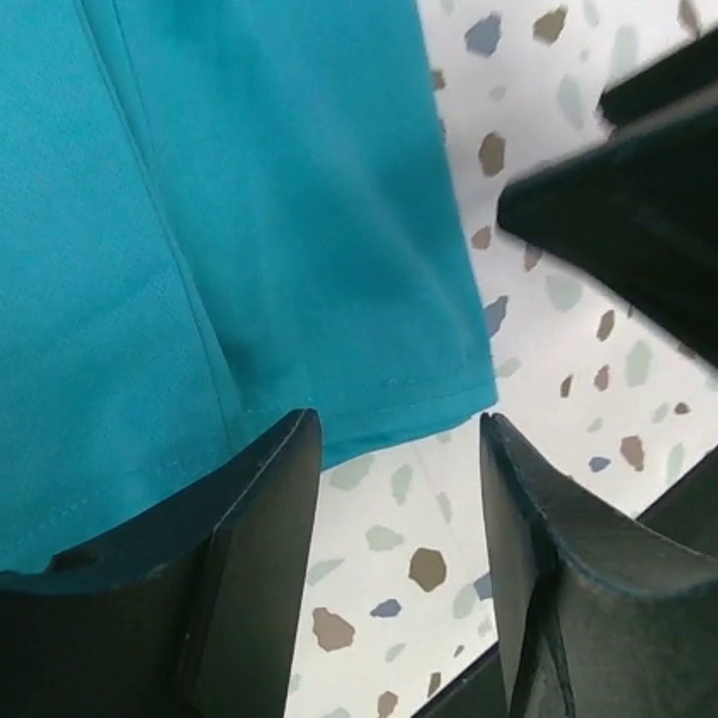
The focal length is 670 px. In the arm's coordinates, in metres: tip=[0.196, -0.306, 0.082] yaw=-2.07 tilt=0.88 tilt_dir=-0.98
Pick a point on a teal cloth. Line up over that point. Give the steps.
Teal cloth: at (135, 157)
Where the gripper would land: (300, 377)
Offset right in the picture ~ -0.046 m
Offset up in the picture ~ 0.064 m
Picture right, in the arm's axes = (cos(yaw), sin(yaw)) = (cos(-2.07), sin(-2.07)) = (-0.479, -0.878)
Picture up, in the arm's axes = (-sin(yaw), cos(yaw)) = (0.878, -0.479)
Move = offset right * picture right + offset up * picture up = -0.046 * (-0.479, -0.878) + 0.064 * (0.878, -0.479) = (0.078, 0.010) m
New position = tip + move = (0.196, -0.306) + (0.078, 0.010) = (0.274, -0.296) m
Distance to move = sqrt(0.078**2 + 0.010**2) = 0.079 m
Lined up already (within 0.02 m)? 0.079 >= 0.02, so no
